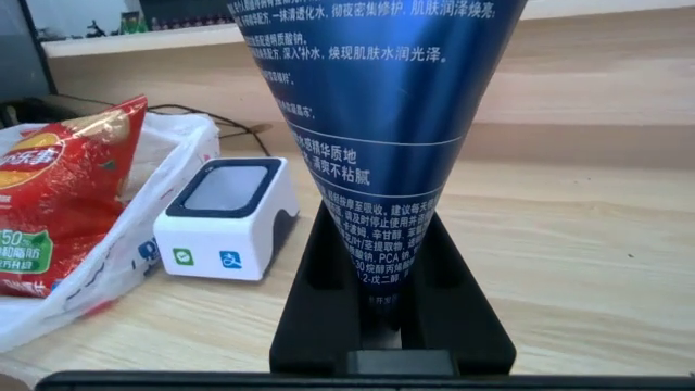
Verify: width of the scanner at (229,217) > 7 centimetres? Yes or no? Yes.
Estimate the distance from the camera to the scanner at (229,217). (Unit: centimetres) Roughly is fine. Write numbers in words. Thirty centimetres.
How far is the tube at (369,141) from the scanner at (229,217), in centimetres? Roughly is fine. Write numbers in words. Twenty-six centimetres.
